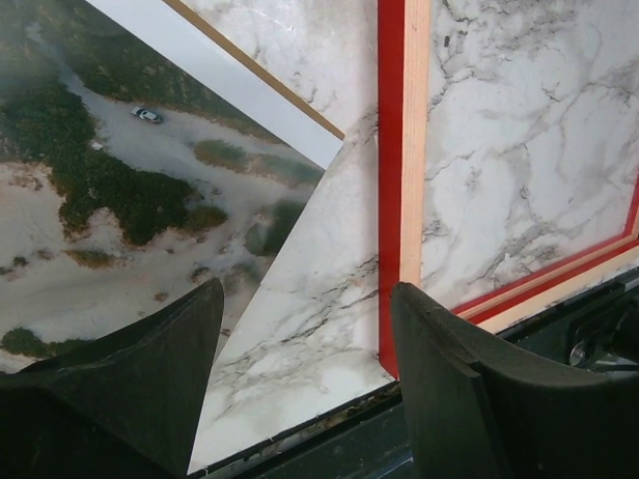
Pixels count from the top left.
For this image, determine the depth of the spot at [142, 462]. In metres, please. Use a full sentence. Along the camera's viewing axis, the spot at [142, 462] is 0.083 metres out.
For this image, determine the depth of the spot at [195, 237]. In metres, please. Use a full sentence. Along the camera's viewing axis, the spot at [195, 237] is 0.180 metres out.
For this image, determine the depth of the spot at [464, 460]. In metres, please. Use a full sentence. Along the camera's viewing axis, the spot at [464, 460] is 0.074 metres out.
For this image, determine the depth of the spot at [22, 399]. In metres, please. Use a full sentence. Along the camera's viewing axis, the spot at [22, 399] is 0.050 metres out.
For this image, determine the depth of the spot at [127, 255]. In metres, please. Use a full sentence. Along the camera's viewing axis, the spot at [127, 255] is 0.168 metres out.
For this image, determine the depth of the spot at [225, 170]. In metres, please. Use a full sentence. Along the camera's viewing axis, the spot at [225, 170] is 0.177 metres out.
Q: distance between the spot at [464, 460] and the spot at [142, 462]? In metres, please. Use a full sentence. Taking depth into account, the spot at [464, 460] and the spot at [142, 462] are 0.064 metres apart.
